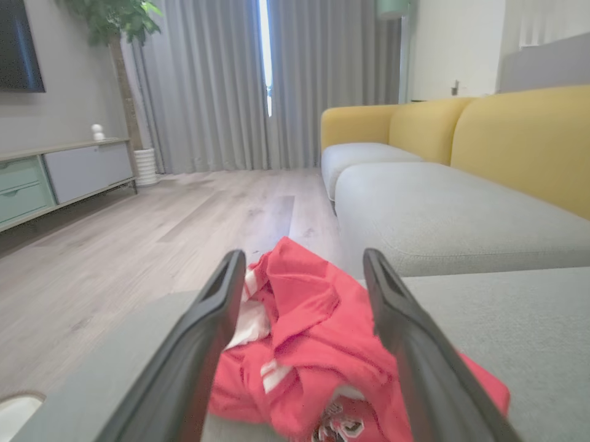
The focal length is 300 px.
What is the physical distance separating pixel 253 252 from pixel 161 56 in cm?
304.5

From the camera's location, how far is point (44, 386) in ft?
2.42

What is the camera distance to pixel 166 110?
11.631 ft

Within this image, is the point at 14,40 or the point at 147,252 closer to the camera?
the point at 147,252

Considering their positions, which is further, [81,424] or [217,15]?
[217,15]

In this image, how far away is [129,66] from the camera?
3278mm

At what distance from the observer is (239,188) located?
275.9cm

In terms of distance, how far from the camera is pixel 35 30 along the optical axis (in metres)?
2.11

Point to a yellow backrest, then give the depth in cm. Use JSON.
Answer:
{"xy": [579, 159], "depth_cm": 78.4}

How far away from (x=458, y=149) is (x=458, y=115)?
0.20 meters

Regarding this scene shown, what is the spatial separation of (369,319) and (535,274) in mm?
349

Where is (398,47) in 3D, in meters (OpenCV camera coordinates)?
(1.119, -1.877, 3.260)

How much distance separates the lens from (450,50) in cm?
214.4

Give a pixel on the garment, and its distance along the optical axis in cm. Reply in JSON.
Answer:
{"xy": [308, 344], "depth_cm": 22.7}

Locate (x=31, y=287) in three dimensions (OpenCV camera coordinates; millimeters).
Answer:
(-1102, 278, 1232)

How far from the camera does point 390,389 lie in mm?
201

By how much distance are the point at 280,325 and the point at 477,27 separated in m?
2.28

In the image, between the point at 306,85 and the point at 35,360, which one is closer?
the point at 35,360

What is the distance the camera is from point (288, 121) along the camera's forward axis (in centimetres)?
354.0
